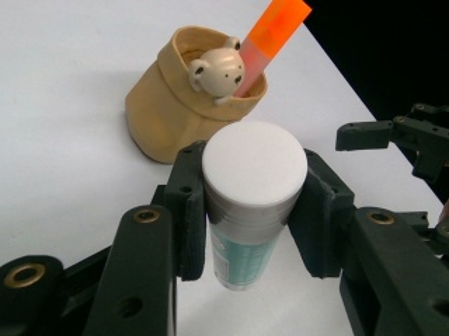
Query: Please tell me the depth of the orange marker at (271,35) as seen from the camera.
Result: 202 mm
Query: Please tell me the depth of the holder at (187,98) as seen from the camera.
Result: 184 mm
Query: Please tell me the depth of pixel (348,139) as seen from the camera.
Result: 238 mm
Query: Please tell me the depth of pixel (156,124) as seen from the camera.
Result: 204 mm
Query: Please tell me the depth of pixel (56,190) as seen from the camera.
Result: 179 mm
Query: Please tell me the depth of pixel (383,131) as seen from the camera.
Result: 231 mm
